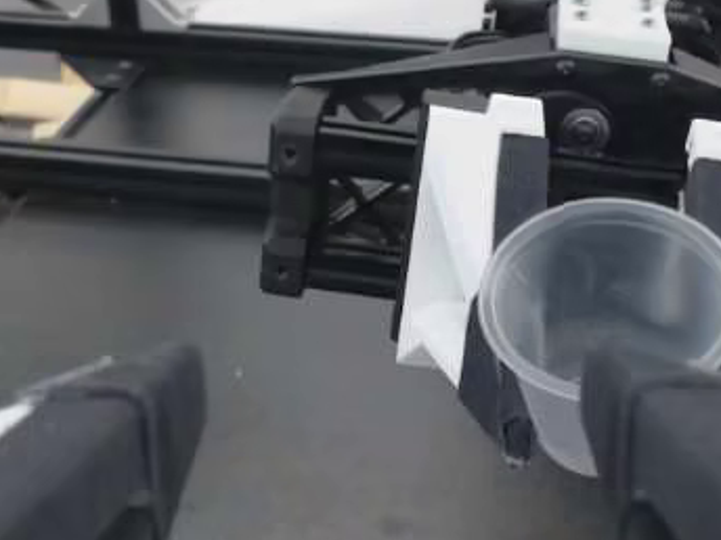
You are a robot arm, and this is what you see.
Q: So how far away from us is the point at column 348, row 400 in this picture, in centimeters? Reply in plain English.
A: The camera is separated from the point at column 348, row 400 by 54.0 cm.
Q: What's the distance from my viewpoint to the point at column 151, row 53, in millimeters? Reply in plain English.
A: From where the picture was taken, the point at column 151, row 53 is about 875 mm away.
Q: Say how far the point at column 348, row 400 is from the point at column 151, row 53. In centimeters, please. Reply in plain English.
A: Measured in 3D, the distance from the point at column 348, row 400 to the point at column 151, row 53 is 40.8 cm.
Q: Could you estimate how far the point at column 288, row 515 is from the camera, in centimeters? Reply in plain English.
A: The camera is separated from the point at column 288, row 515 by 47.6 cm.
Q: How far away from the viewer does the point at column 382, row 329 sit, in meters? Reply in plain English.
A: The z-distance from the camera to the point at column 382, row 329 is 0.587 m.
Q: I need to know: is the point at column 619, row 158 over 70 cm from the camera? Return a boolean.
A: False
